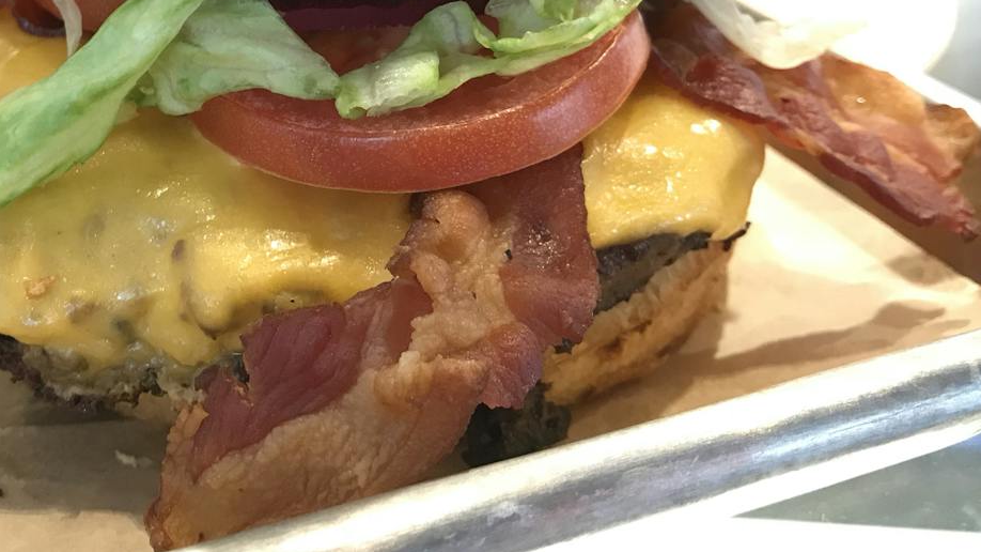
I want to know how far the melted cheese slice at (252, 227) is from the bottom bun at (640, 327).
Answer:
0.06 meters
